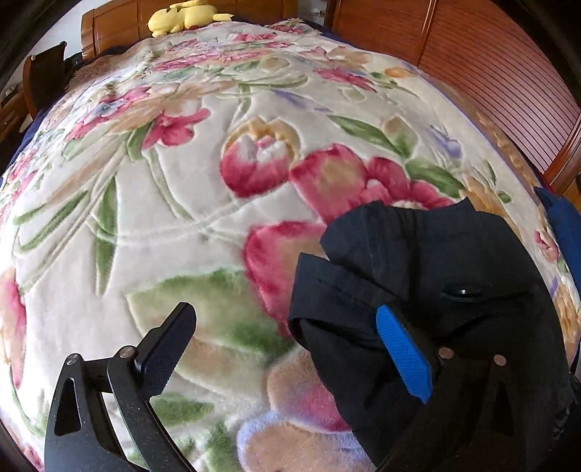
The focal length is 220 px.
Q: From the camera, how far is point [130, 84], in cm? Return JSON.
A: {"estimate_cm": 35.3}
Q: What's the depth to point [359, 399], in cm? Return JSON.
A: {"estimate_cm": 9.5}
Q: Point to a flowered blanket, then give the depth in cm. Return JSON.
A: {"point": [145, 189], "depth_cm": 17.9}
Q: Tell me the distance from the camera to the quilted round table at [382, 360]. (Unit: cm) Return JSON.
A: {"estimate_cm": null}
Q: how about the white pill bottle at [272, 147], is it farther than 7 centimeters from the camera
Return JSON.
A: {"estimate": null}
